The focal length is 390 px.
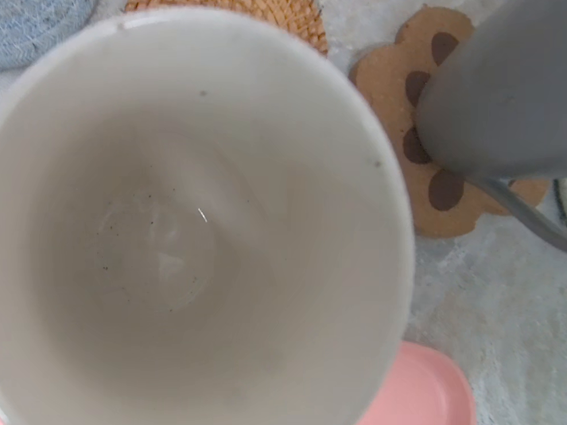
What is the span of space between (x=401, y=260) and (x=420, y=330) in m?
0.182

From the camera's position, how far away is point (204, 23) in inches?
2.82

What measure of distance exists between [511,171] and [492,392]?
122 mm

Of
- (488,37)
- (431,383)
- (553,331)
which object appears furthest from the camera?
(553,331)

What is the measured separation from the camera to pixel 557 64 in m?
0.176

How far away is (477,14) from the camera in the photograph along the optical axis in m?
0.288

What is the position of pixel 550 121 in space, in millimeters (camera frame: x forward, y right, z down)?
(185, 92, -30)

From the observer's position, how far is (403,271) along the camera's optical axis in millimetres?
81

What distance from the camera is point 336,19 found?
0.814 ft

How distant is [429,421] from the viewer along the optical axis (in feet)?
0.782

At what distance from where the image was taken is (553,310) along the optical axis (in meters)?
0.287

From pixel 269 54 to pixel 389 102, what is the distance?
183mm

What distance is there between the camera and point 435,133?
0.776 feet

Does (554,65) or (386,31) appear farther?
(386,31)

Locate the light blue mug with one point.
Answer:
(180, 251)

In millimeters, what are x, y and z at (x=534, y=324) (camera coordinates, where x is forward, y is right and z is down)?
(280, 138, 63)

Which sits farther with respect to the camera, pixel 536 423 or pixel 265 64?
pixel 536 423
